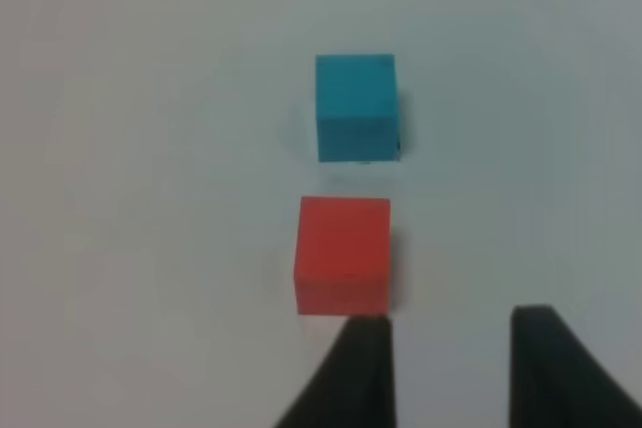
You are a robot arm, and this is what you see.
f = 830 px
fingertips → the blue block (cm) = 30
